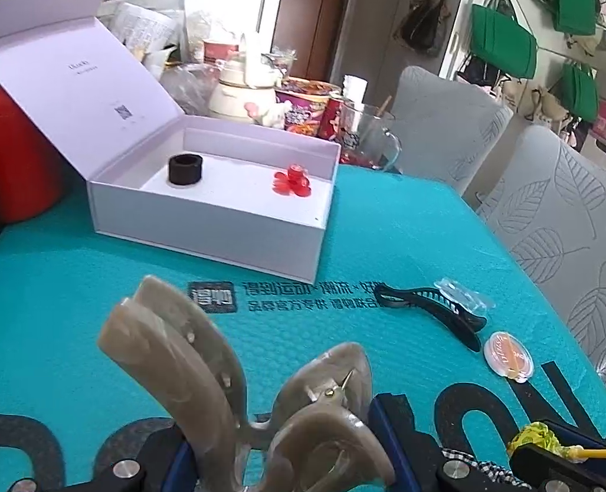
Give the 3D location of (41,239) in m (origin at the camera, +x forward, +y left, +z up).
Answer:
(0.296, 0.261, 0.017)

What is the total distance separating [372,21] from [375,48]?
33.2 centimetres

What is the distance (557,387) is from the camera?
268 mm

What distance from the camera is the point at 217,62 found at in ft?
1.498

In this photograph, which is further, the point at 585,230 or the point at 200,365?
the point at 585,230

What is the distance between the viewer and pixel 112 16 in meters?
0.524

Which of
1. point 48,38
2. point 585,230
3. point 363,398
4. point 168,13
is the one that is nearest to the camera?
point 363,398

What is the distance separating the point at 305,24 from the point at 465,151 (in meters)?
3.428

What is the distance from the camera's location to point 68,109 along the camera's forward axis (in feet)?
0.958

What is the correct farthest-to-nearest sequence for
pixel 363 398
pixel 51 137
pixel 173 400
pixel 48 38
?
pixel 48 38 → pixel 51 137 → pixel 363 398 → pixel 173 400

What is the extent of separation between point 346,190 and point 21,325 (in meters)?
0.409

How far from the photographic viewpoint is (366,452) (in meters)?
0.080

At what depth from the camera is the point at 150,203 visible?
11.60 inches

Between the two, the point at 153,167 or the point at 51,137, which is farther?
the point at 153,167

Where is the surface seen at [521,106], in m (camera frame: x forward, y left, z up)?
(1.916, -1.403, 0.959)

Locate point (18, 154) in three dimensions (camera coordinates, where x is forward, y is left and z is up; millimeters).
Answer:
(278, 284, 107)

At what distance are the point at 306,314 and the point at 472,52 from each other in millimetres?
1974

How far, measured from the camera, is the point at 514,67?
5.080ft

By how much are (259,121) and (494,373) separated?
0.415 m

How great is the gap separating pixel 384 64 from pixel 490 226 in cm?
269.1

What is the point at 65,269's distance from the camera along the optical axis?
0.270 m

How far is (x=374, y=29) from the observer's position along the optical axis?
2905 mm

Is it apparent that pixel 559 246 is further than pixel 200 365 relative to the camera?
Yes
